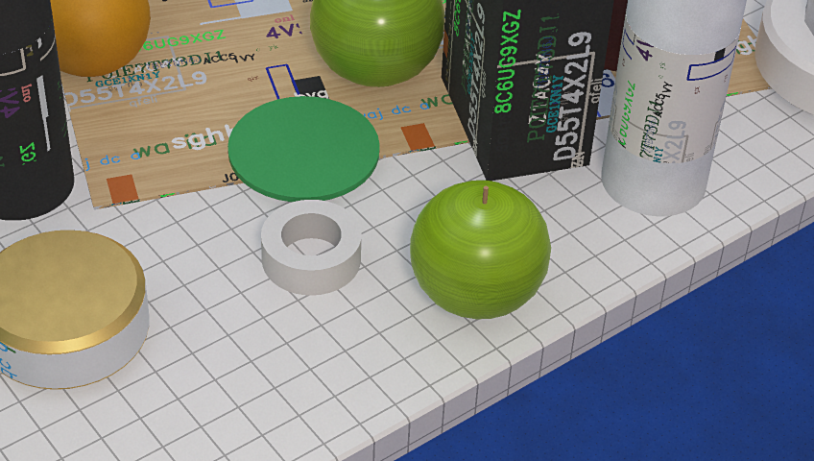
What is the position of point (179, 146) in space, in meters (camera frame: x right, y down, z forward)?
(-0.130, -0.048, 0.988)

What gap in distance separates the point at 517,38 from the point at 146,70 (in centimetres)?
25.0

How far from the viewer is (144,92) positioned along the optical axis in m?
1.021

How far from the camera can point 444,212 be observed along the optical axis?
870 mm

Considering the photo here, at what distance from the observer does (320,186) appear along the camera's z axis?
3.158ft

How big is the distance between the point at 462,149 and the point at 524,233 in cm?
14.4

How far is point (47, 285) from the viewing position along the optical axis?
2.829 feet

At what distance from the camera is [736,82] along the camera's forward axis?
41.24 inches

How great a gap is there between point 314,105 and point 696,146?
22.7cm

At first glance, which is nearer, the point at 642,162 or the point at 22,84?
the point at 22,84

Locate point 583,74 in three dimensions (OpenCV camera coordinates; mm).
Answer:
(95, -85, 937)

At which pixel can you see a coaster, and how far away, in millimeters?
(303,149), 984 millimeters

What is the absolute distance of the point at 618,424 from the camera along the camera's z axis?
1.698m

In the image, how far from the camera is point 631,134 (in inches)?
36.76

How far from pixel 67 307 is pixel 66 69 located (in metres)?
0.204

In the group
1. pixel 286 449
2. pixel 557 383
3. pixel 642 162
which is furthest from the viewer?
pixel 557 383

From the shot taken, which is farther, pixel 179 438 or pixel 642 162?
pixel 642 162

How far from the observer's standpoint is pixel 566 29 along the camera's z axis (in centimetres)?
91.1
